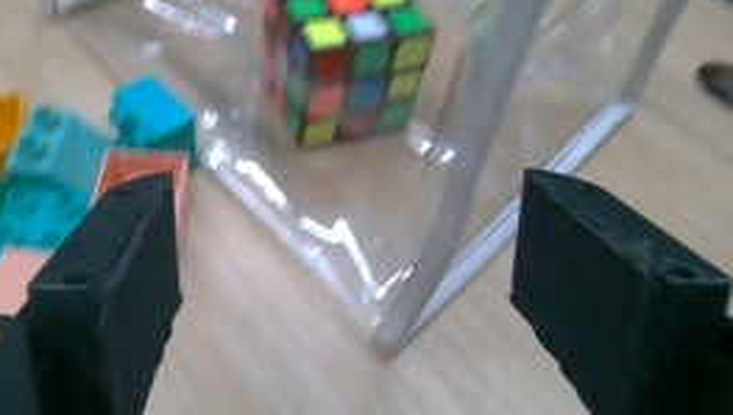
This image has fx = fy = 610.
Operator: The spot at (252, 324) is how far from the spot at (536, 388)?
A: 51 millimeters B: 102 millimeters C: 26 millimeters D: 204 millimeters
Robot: B
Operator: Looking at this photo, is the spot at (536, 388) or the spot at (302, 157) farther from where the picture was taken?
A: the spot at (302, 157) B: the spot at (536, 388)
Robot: A
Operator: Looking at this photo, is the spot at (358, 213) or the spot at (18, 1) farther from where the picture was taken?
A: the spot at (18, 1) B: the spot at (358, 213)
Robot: A
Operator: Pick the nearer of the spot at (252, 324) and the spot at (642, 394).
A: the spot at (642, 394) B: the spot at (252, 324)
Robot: A
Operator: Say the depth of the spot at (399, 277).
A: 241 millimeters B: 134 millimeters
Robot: A
